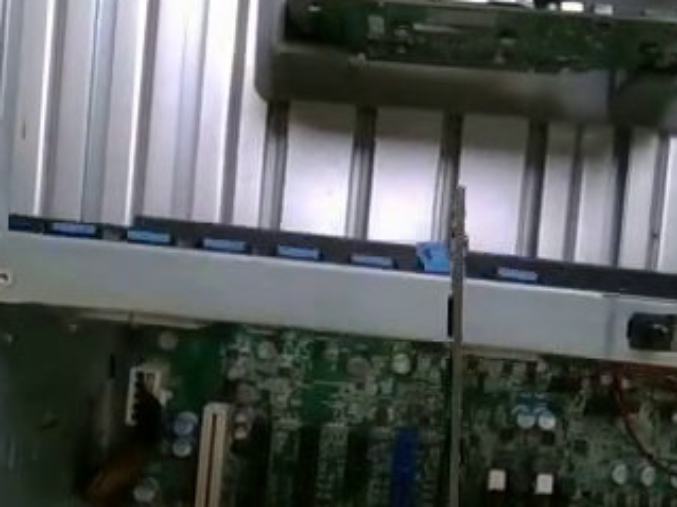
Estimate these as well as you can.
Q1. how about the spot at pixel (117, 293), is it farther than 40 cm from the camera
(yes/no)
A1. No.

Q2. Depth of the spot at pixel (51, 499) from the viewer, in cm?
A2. 28 cm from the camera.

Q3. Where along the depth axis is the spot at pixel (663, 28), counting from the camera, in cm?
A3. The camera is 31 cm from the spot at pixel (663, 28).

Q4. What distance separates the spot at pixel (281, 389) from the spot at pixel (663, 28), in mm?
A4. That's roughly 207 mm.

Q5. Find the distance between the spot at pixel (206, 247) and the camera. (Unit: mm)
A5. 356 mm.

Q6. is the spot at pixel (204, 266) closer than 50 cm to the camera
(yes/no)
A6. Yes.

